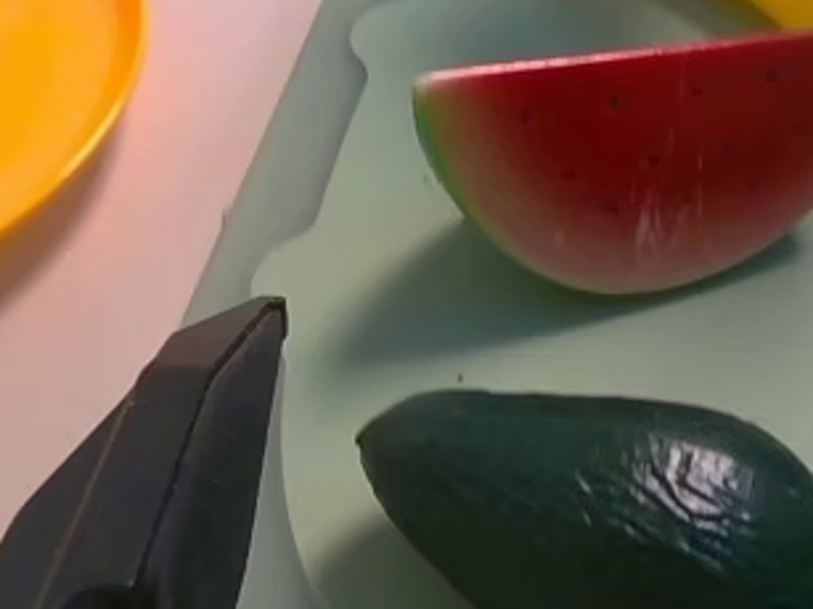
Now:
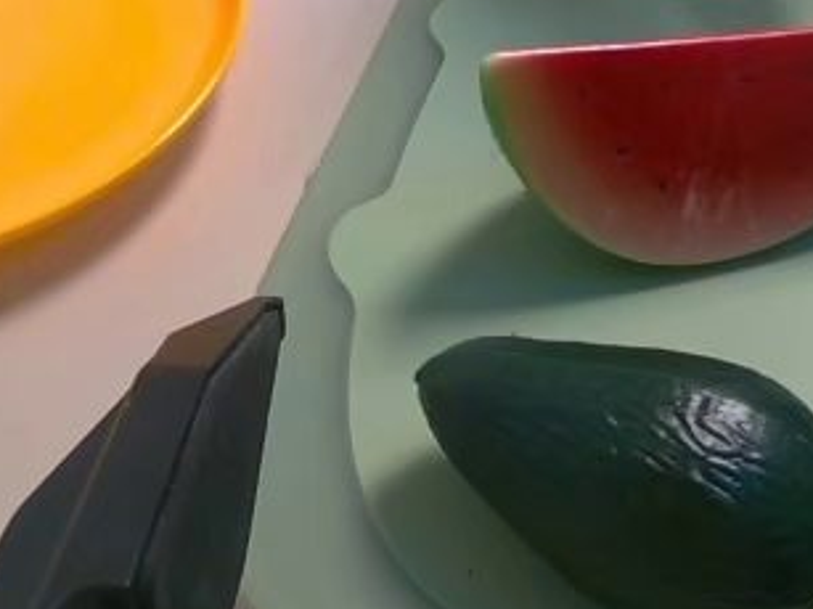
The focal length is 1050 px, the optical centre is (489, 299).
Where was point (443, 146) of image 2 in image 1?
[371, 174]
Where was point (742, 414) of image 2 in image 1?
[727, 469]
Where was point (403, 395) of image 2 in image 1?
[345, 459]
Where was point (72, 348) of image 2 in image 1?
out of view
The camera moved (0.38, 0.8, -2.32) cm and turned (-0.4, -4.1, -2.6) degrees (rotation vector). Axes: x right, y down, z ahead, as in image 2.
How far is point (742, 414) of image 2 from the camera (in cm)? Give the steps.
Same point in image 1: (727, 469)
Lens distortion: small
Corrected for the turn = (727, 469) rotated by (0.4, 4.1, 2.6) degrees = (799, 477)
Parallax in y = 477 - 414 = 63 px
Pixels from centre = 477 - 299 = 178 px
Depth = (focal length × move down - pixels from centre × move ahead) / parallax = (1050 × 0.8 - 178 × (-2.32)) / 63 = (840 - (-412.96)) / 63 = 1252.96 / 63 = 19.9 cm
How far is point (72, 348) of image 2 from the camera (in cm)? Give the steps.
Same point in image 1: out of view, so can't triangulate
Estimated depth ≈ 26.7 cm
